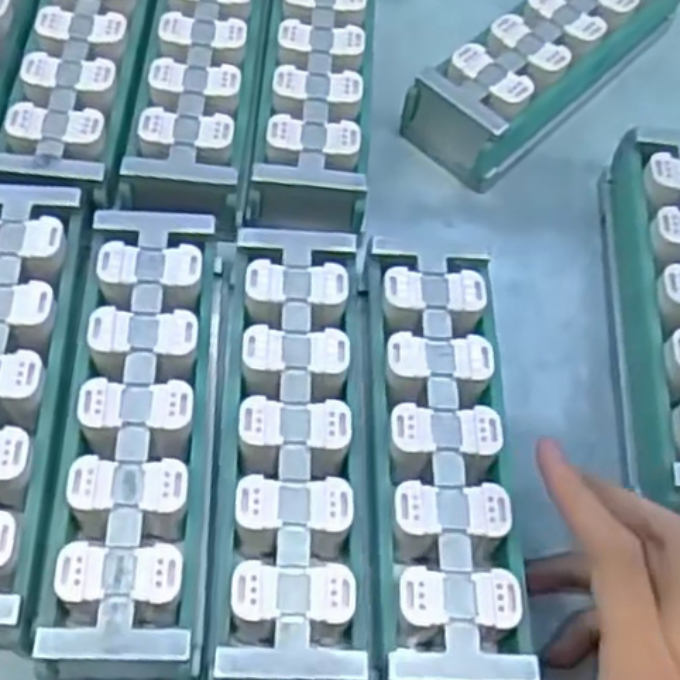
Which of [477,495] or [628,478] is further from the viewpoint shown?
[628,478]

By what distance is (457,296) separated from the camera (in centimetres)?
39.8

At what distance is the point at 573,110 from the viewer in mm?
508

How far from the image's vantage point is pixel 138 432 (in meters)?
0.351

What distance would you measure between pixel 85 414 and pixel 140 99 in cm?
17.6

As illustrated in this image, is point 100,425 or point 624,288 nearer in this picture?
point 100,425

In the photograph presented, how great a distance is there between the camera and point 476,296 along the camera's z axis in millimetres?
397

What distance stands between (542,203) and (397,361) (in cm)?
16.9

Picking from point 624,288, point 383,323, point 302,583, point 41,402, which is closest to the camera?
point 302,583

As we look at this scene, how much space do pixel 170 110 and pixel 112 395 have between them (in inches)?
5.99

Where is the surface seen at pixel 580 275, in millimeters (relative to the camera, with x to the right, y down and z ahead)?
(125, -34, 482)

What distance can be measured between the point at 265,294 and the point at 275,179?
66 millimetres

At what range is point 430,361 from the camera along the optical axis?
0.383 m

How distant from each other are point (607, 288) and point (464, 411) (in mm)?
138

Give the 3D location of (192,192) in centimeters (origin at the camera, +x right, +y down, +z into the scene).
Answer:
(-6.8, -6.8, 42.0)

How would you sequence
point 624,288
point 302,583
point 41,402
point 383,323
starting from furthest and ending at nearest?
point 624,288 > point 383,323 > point 41,402 > point 302,583

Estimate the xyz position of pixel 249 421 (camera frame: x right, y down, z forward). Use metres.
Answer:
(-0.036, 0.032, 0.356)

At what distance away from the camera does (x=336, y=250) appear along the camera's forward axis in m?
0.407

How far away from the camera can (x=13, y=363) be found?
357mm

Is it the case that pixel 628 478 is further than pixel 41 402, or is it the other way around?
pixel 628 478

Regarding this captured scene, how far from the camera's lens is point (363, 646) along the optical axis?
328 millimetres

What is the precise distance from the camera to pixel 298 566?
33.1 cm

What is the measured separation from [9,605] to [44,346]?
0.106 meters
